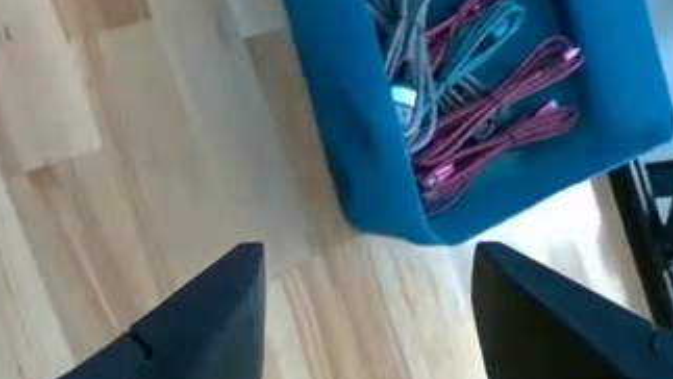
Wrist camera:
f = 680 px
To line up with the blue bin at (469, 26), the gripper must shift right.
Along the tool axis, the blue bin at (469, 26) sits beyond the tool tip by 33 cm.
